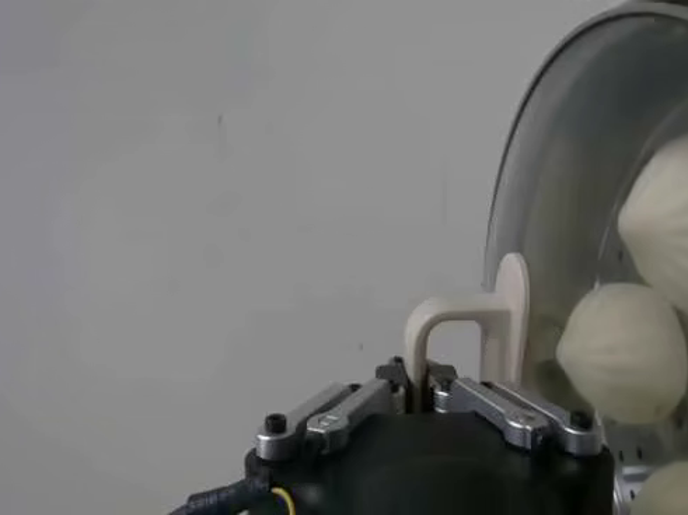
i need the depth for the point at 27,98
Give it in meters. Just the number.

0.473

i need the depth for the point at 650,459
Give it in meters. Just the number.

0.244

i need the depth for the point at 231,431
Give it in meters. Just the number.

0.512

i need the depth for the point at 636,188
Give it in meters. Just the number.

0.180

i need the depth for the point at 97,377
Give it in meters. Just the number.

0.514

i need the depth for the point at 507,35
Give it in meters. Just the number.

0.424

